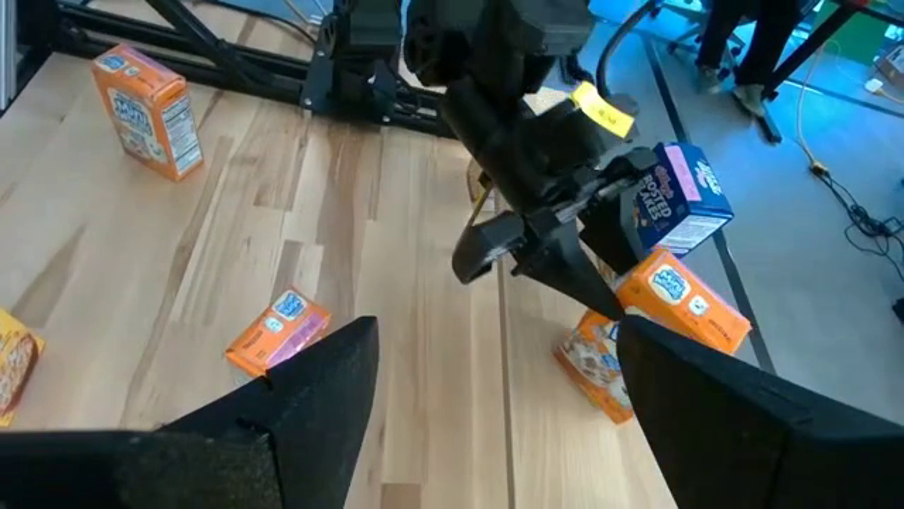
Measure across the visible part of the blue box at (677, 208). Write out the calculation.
Physical size ≈ 7.3 cm
Opposite edges: (657, 165), (696, 246)
Apparent size = √((696 − 657)² + (246 − 165)²) = 90 px
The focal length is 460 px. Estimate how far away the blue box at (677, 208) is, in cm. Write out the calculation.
Depth = focal length × physical size ÷ apparent size = 460 × 7.3 ÷ 90 = 37.3 cm
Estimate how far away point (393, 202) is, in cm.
59.7
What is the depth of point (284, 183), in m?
0.56
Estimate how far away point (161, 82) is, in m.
0.43
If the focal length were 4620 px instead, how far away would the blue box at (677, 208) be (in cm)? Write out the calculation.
Depth = focal length × physical size ÷ apparent size = 4620 × 7.3 ÷ 90 = 374.7 cm
